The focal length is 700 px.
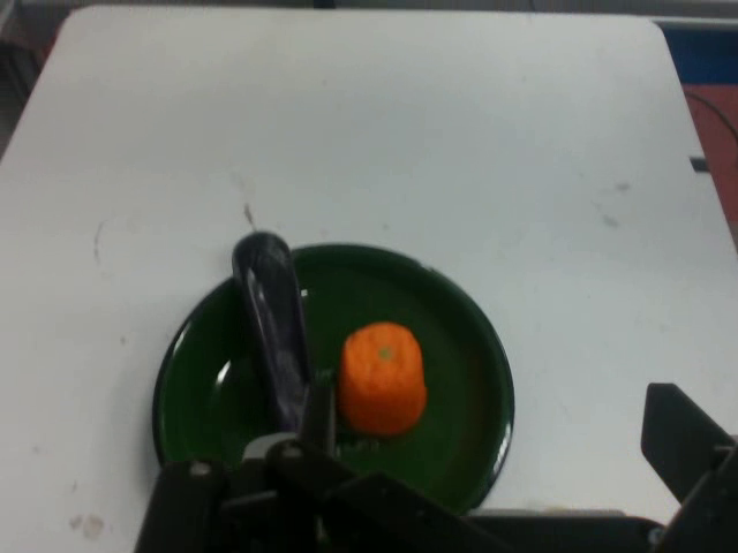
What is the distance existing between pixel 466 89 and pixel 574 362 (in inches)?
11.19

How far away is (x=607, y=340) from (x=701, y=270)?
10.1 centimetres

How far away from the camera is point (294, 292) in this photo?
445 mm

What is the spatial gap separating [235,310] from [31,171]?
0.242 meters

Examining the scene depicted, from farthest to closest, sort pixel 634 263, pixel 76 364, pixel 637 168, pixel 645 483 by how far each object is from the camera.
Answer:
pixel 637 168 → pixel 634 263 → pixel 76 364 → pixel 645 483

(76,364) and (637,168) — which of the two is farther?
(637,168)

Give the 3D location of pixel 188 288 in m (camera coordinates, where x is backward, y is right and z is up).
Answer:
(-0.512, -0.133, -0.009)

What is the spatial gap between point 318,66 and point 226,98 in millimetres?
93

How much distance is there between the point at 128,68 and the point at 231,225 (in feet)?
0.721

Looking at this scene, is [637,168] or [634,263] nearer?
[634,263]

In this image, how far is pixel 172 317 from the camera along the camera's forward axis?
0.498 m

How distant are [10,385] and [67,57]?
0.345 meters

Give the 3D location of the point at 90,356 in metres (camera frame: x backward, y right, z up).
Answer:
(-0.479, -0.190, -0.055)

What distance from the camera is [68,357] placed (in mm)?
479

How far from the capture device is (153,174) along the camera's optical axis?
22.70 inches

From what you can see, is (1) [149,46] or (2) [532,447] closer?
(2) [532,447]

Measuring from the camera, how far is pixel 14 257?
52.8 centimetres

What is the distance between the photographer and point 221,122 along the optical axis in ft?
2.008

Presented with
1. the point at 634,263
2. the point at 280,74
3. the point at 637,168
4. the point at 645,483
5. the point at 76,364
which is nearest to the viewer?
the point at 645,483

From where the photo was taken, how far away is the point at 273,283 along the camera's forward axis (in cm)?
44.3

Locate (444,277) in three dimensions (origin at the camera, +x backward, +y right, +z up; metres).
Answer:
(-0.477, 0.051, -0.001)

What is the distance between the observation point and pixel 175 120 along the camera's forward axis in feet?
2.011

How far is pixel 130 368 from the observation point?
0.474m
